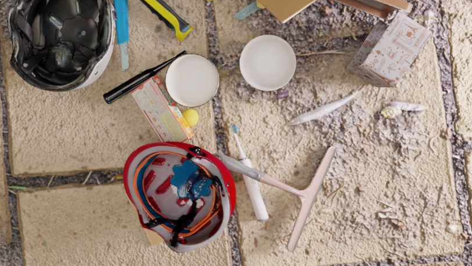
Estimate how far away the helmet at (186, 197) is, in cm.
111.2
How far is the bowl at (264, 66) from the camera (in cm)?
114.6
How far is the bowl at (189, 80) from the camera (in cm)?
116.0
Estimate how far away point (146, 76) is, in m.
1.178
